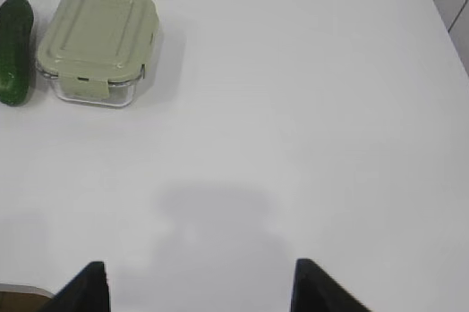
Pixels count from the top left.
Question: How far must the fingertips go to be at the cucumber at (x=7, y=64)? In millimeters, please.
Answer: The distance separating the cucumber at (x=7, y=64) from the fingertips is 392 mm.

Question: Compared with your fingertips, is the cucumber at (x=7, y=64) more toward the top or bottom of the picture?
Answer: The cucumber at (x=7, y=64) is closer to the top edge than the fingertips.

